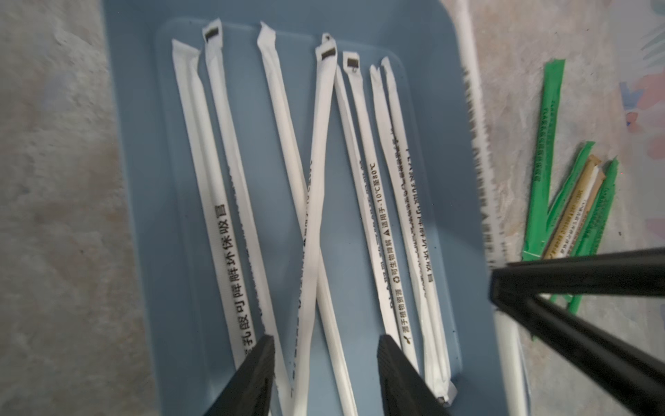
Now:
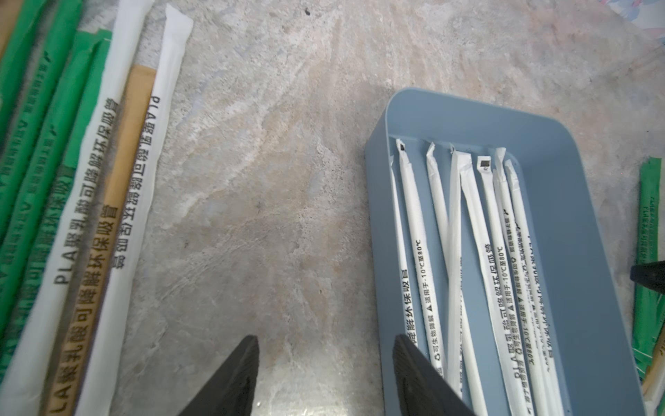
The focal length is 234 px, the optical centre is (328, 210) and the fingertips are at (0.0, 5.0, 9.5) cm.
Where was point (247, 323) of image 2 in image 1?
out of view
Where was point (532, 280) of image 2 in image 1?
[411, 200]
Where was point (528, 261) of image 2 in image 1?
[407, 179]
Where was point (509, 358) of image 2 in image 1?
[384, 288]
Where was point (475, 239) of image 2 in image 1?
[348, 154]
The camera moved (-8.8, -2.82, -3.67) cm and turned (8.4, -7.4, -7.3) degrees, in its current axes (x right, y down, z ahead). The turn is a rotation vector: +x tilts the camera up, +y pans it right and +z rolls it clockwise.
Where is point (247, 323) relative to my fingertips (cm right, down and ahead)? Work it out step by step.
Same point in image 1: out of view, so can't triangulate
Estimated depth: about 12.9 cm
Right of the camera: about -4.5 cm
Down from the camera: about 5.8 cm
From the fingertips = (right, down, depth) - fingertips = (-4.5, 5.8, 12.9) - (0.0, 5.0, 9.5) = (-4.5, 0.8, 3.4) cm
Would the fingertips close on that exact spot? no
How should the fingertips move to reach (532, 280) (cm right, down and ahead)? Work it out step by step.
Same point in image 1: (411, 200)
Lens distortion: small
With the camera's turn undone = (411, 200) rotated by (-8.4, 7.4, 7.3) degrees = (446, 248)
Parallax in x = 446 - 532 = -86 px
Pixels from centre = 446 - 328 = 118 px
Depth = (focal length * move right - pixels from centre * move ahead) / parallax = (234 * (-8.8) - 118 * (-3.67)) / (-86) = (-2059.2 - (-433.06)) / (-86) = -1626.14 / (-86) = 18.9 cm
Right of the camera: about 16.5 cm
Down from the camera: about 5.3 cm
From the fingertips = (right, down, depth) - fingertips = (16.5, 5.3, 18.9) - (0.0, 5.0, 9.5) = (16.5, 0.3, 9.4) cm
Would the fingertips close on that exact spot? no
